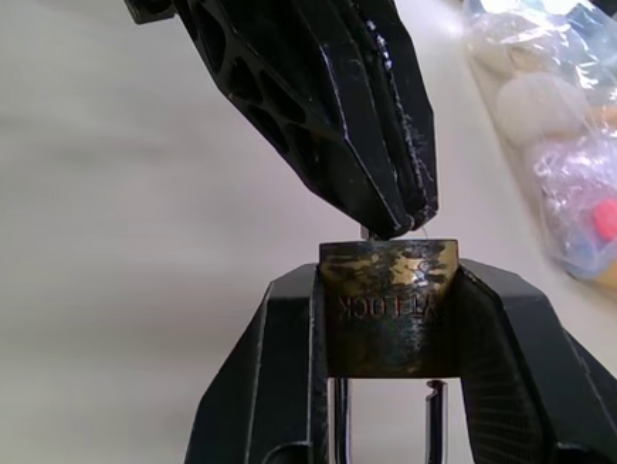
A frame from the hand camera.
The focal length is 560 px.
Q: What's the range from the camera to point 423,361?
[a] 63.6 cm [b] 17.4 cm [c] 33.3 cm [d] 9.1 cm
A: d
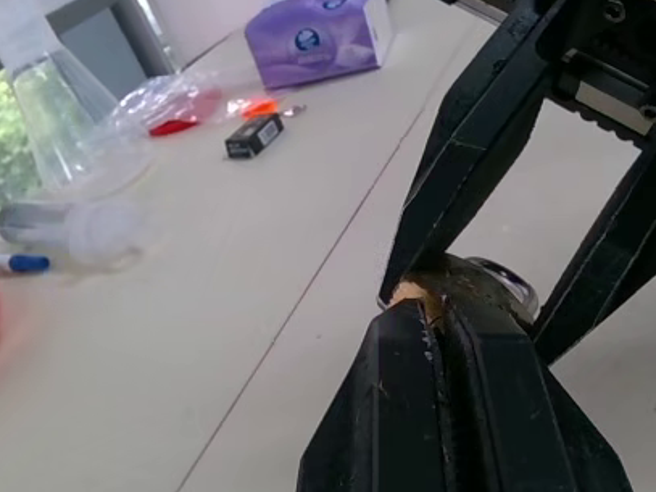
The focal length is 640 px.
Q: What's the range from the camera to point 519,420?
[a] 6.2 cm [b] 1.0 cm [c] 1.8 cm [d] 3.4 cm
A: a
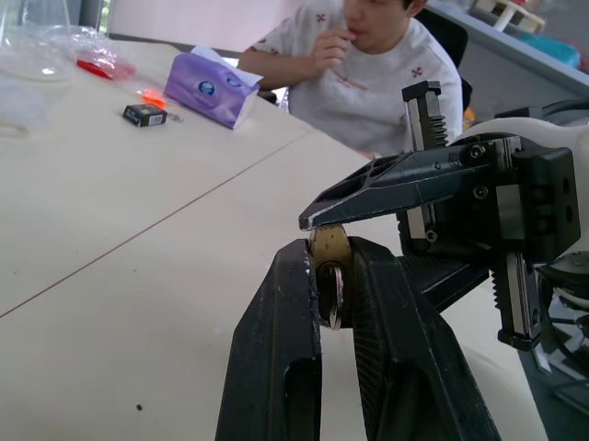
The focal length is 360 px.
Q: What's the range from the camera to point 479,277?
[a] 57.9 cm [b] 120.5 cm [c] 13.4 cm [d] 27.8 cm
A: c
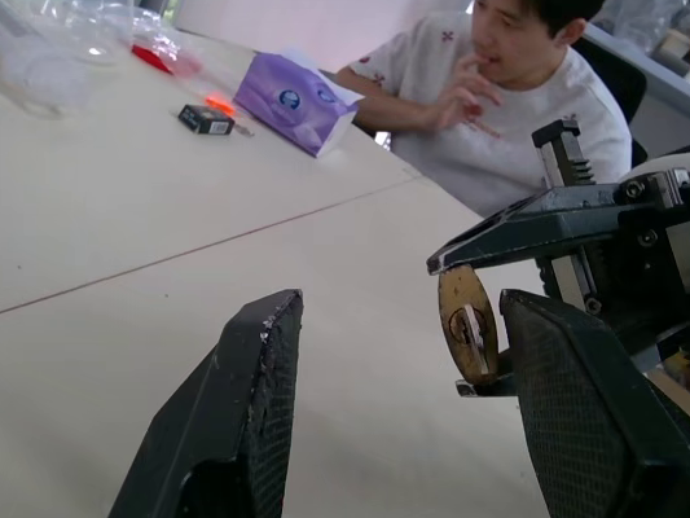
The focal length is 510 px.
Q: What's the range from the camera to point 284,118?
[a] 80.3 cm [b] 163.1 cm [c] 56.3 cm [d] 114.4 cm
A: c
